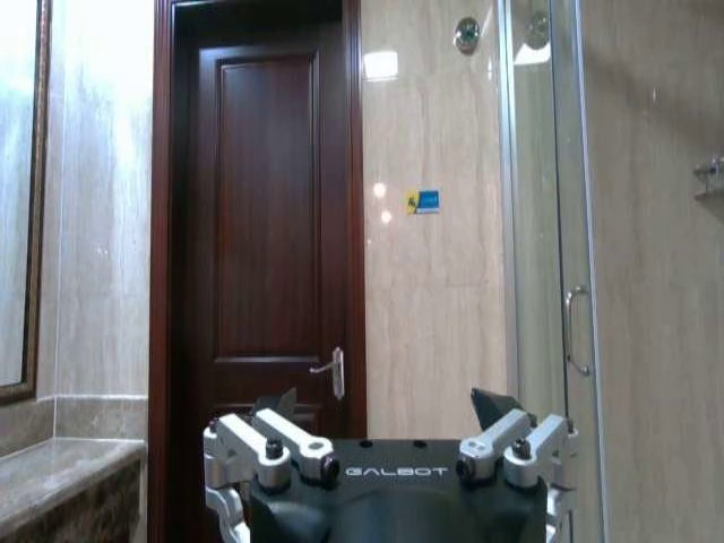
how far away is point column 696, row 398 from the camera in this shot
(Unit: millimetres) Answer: 1228 mm
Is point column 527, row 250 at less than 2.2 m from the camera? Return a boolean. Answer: True
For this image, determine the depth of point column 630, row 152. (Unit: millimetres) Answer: 1304 mm
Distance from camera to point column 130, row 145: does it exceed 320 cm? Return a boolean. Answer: False
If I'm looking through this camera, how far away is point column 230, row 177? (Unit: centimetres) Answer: 151.7 cm
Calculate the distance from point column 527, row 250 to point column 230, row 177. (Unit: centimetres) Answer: 118.5 cm
